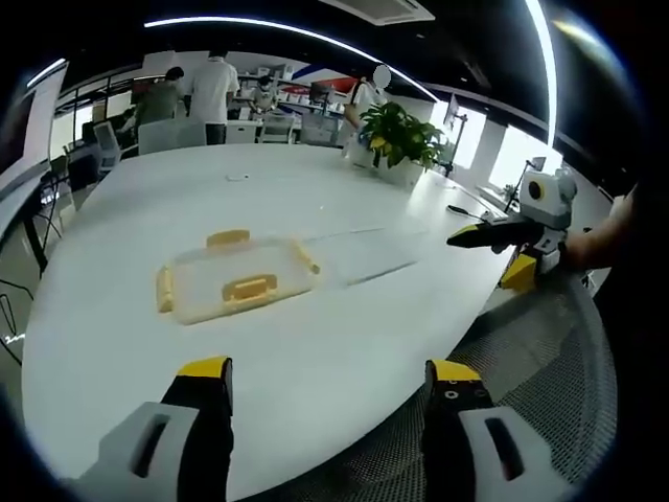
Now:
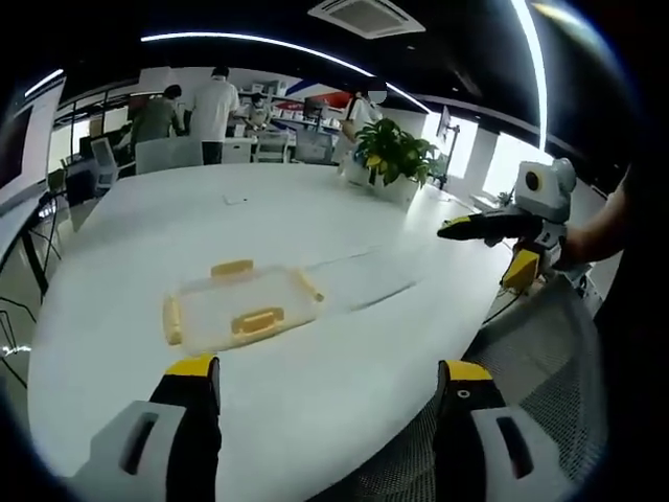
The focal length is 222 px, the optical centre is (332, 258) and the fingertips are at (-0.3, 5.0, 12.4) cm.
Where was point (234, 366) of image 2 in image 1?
[226, 335]
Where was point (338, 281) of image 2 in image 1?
[336, 255]
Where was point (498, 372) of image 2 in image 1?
[494, 362]
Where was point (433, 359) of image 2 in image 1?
[429, 342]
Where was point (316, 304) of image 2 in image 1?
[312, 276]
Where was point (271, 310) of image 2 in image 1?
[263, 276]
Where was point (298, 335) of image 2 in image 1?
[292, 305]
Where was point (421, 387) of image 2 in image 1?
[415, 371]
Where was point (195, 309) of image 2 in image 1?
[188, 278]
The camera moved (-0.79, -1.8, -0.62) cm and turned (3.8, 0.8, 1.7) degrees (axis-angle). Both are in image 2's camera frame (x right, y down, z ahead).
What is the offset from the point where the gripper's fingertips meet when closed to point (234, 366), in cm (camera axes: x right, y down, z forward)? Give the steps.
In image 1: (226, 335)
Lens distortion: too large to triangulate
Depth ≈ 18.7 cm
Right of the camera ≈ -9.8 cm
Down from the camera ≈ 10.8 cm
From the fingertips = (right, down, depth) - fingertips = (-9.8, 10.8, 18.7) - (-0.3, 5.0, 12.4) = (-9.5, 5.8, 6.3) cm
Between the fingers? no
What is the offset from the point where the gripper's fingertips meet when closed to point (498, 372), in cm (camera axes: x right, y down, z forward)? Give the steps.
In image 1: (494, 362)
Lens distortion: too large to triangulate
Depth ≈ 20.6 cm
Right of the camera ≈ 22.4 cm
Down from the camera ≈ 15.5 cm
From the fingertips = (right, down, depth) - fingertips = (22.4, 15.5, 20.6) - (-0.3, 5.0, 12.4) = (22.7, 10.5, 8.2) cm
Between the fingers? no
